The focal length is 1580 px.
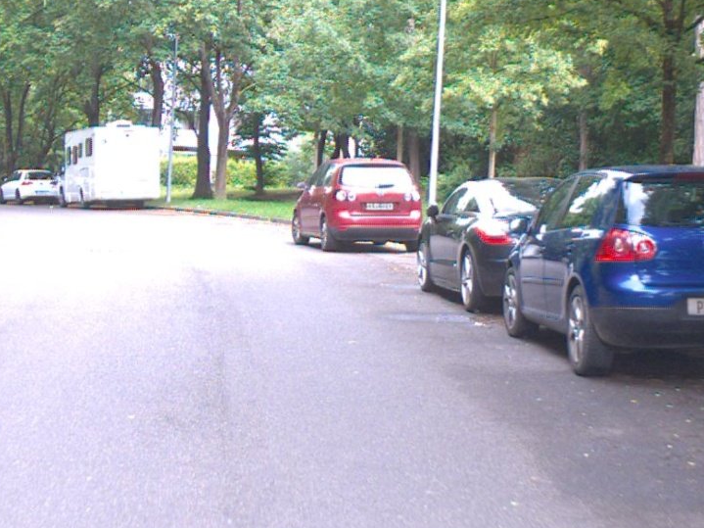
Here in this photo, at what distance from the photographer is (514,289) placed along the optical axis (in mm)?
14470

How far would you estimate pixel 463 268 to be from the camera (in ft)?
53.8

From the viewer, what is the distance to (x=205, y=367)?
1200 centimetres

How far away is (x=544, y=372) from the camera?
11854 mm

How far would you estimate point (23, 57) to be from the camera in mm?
60308

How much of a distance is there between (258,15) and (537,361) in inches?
1777

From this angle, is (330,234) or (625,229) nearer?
(625,229)

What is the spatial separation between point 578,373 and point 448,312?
4781 millimetres

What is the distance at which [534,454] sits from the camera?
28.1ft

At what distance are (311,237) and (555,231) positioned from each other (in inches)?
660

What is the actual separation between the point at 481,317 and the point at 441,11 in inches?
689

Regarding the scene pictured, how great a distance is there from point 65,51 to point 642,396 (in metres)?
44.7

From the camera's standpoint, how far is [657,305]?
11.1m

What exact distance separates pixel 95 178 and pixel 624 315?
45.7 metres

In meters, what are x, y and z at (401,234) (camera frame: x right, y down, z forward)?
(0.85, -0.48, 27.05)

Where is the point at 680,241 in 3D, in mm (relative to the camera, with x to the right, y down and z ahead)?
(2325, -151, 11173)

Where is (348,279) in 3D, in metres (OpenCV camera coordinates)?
(-0.05, 0.20, 20.79)

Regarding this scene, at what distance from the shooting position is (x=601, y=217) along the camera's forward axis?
37.9 ft

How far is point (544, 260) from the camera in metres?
13.0
